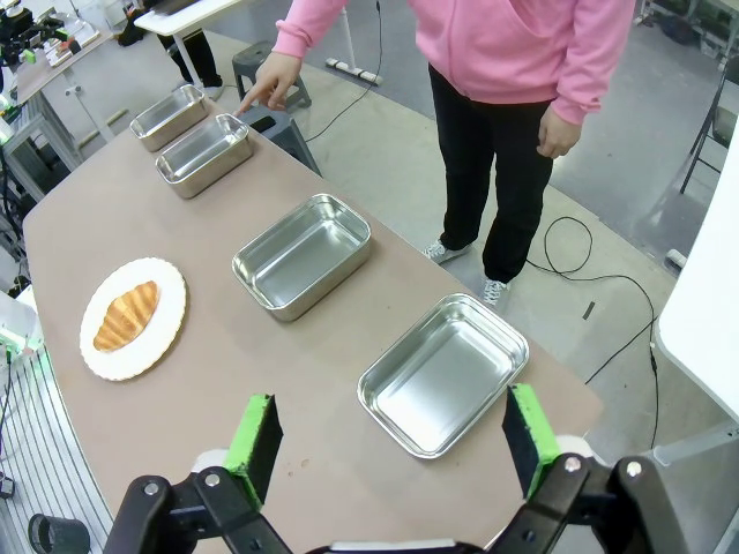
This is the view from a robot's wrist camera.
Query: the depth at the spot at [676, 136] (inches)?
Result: 72.0in
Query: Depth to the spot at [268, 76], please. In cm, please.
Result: 70.9cm
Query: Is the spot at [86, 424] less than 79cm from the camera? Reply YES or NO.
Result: YES
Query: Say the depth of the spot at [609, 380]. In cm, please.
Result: 129.2cm
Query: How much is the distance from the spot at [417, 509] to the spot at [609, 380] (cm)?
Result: 117.9cm
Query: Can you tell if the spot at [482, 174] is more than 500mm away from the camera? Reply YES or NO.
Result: YES
